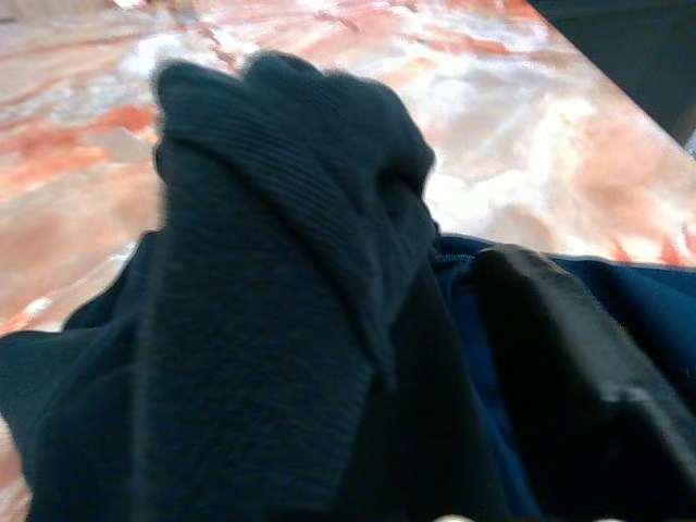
(1) Depth ordering question: pixel (x=122, y=246) in front of pixel (x=654, y=123) relative to the camera? Yes or no?
Solution: yes
(2) What is the range offset of pixel (x=396, y=28) behind pixel (x=563, y=293)?
Solution: 40.6 centimeters
(3) At what distance from the camera does pixel (x=164, y=30) appear?
Solution: 54.0 centimeters
